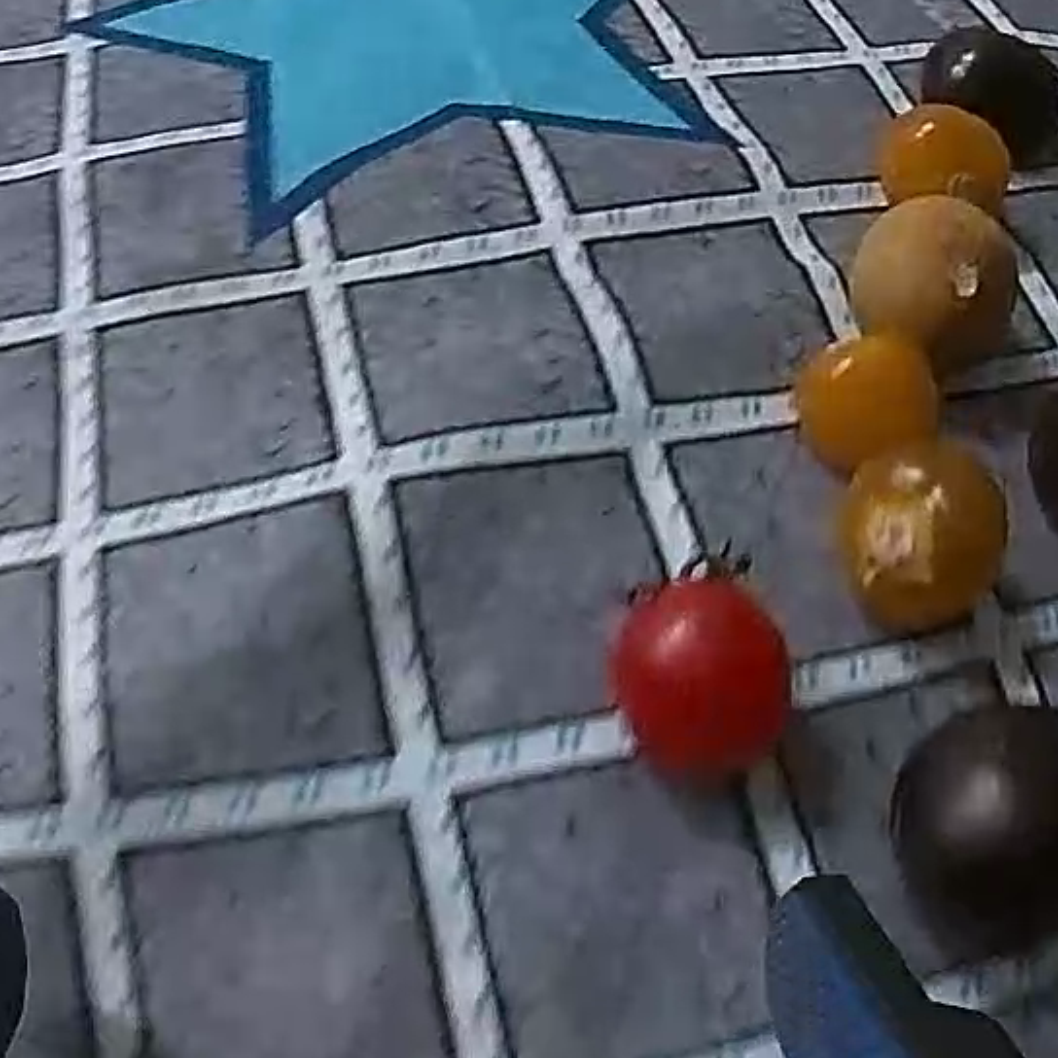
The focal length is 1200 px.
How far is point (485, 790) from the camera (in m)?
0.136
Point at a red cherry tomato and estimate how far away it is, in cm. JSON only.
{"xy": [699, 670], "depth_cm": 12.4}
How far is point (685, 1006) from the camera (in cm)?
12.2
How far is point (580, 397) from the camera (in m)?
0.166
